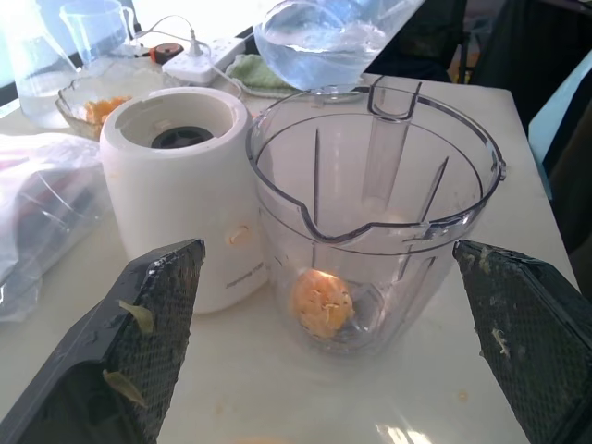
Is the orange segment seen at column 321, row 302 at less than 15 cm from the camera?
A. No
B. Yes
A
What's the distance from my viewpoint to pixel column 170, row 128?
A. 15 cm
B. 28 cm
B
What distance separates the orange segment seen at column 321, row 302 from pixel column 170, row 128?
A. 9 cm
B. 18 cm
B
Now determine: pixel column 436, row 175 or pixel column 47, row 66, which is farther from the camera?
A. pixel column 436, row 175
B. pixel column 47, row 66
B
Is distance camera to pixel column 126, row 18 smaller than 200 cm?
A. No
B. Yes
B
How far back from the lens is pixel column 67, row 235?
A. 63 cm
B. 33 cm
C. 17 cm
B
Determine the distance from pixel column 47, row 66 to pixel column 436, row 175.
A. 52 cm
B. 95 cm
A
